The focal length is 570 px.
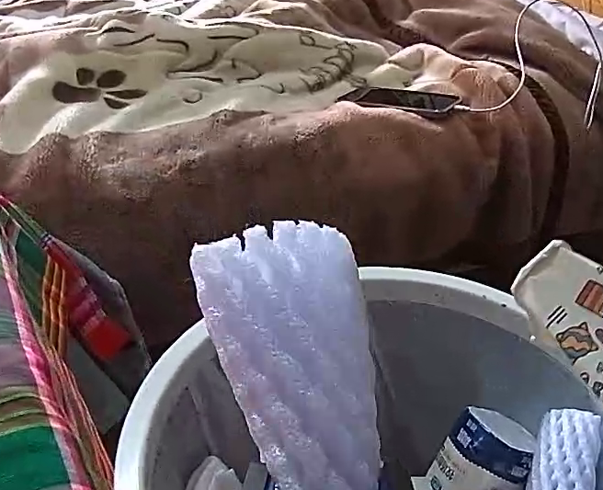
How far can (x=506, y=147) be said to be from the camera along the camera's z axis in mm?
689

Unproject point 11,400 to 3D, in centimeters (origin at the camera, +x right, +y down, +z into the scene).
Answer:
(-13.1, 6.4, 22.2)

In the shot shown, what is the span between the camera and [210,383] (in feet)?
0.867

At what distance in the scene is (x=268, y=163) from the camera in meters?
0.580

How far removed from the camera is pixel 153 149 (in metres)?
0.598

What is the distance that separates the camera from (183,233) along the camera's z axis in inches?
20.93

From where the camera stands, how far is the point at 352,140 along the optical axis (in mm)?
620

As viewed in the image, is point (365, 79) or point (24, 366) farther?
point (365, 79)

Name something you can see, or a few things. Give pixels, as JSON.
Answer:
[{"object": "foam net", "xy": [306, 425]}]

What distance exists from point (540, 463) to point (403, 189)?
42.7 cm

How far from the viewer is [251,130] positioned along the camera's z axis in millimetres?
619

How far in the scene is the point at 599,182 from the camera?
77.4 centimetres

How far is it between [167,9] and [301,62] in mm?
479

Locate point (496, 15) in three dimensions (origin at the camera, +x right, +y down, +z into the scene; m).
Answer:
(0.336, -0.420, 0.908)

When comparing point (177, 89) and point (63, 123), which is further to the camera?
point (177, 89)

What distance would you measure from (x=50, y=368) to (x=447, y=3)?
3.502 ft

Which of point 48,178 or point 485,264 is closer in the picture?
point 48,178

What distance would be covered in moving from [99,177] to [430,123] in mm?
385
